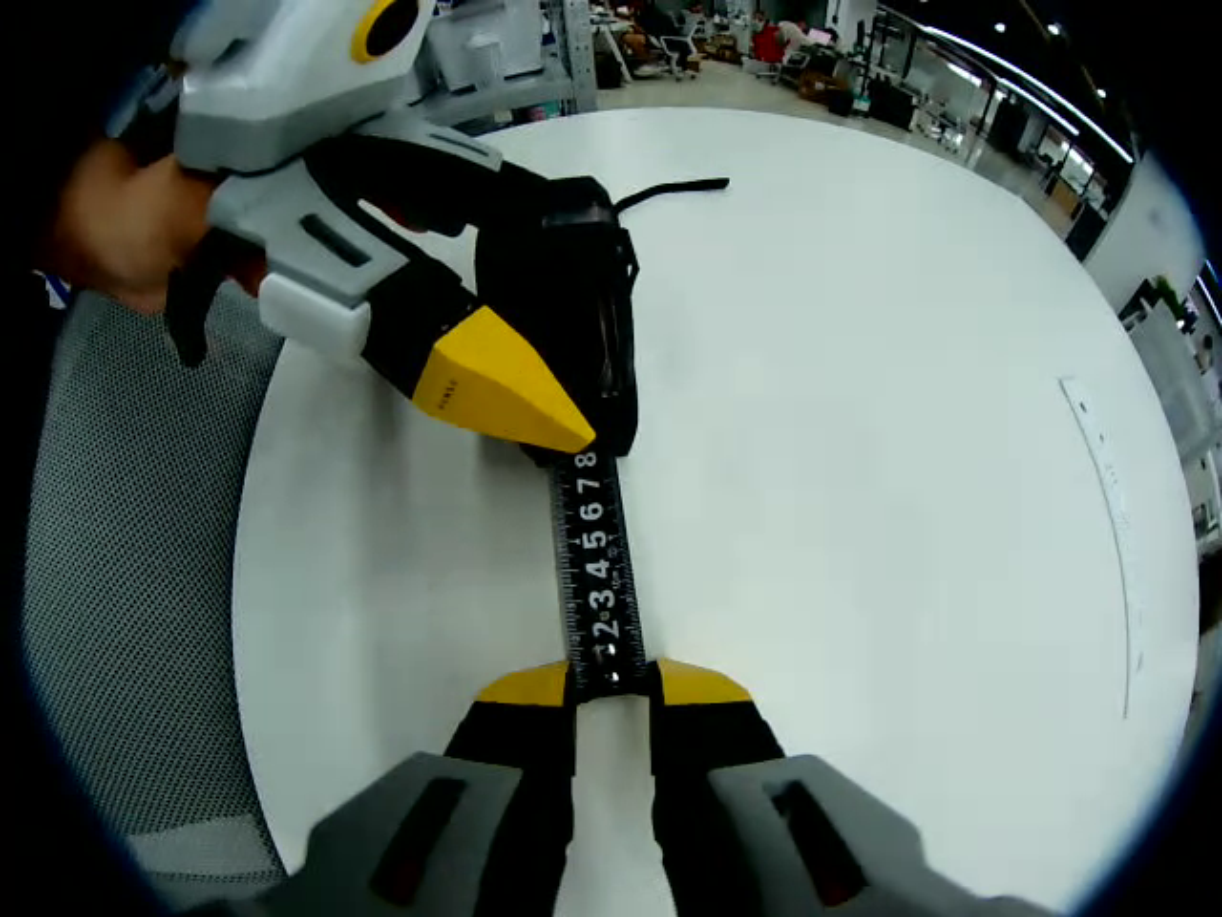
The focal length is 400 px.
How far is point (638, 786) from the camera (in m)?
0.107
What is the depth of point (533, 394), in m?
0.097
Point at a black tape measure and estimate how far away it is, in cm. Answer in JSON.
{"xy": [608, 660], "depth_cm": 11.2}
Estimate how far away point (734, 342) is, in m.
0.175
